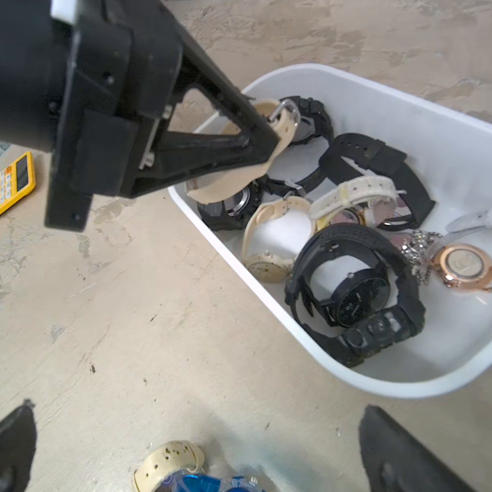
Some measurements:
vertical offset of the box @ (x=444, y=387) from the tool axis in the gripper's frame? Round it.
Go 3 centimeters down.
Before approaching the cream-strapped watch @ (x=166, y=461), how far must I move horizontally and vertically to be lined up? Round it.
Left by 2 centimeters and down by 10 centimeters.
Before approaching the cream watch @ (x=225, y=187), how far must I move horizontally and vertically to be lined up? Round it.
Right by 1 centimeter and up by 3 centimeters.
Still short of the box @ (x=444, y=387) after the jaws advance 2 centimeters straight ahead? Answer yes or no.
Yes.
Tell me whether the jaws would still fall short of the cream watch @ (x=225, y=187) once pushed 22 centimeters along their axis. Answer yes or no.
No.
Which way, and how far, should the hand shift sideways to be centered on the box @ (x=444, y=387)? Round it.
Right by 11 centimeters.
